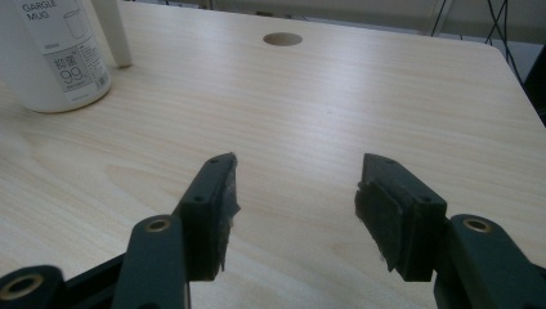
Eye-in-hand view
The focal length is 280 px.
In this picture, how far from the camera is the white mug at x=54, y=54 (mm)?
196
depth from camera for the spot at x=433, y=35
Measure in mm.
1392
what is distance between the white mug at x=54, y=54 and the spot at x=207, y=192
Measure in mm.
202
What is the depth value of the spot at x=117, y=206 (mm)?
156
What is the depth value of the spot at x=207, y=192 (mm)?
72
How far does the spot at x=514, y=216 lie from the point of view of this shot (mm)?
150
